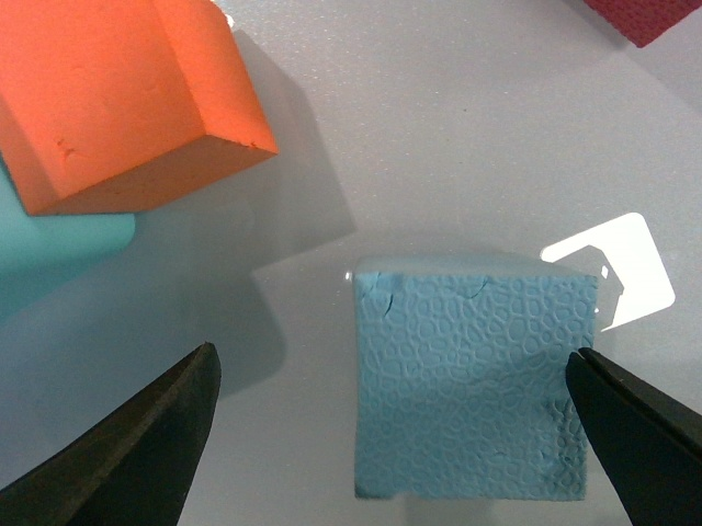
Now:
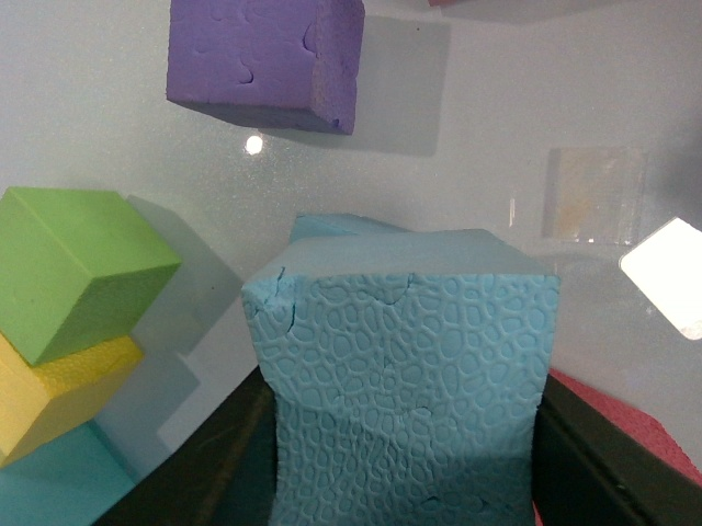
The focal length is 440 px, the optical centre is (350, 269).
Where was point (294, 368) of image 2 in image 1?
moved
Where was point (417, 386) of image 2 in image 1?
moved
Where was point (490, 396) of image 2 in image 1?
moved
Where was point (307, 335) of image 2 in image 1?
moved
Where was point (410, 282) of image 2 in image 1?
moved
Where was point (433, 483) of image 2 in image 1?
moved
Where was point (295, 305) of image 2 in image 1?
moved
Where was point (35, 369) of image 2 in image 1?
out of view
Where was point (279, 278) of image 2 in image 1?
moved
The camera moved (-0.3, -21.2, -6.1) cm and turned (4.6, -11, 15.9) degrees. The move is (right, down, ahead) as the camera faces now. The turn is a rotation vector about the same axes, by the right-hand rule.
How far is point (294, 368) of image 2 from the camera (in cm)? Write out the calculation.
In image 1: it moved, so can't triangulate
Depth ≈ 8.0 cm
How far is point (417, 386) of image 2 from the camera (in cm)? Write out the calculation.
In image 1: it moved, so can't triangulate
Depth ≈ 7.9 cm
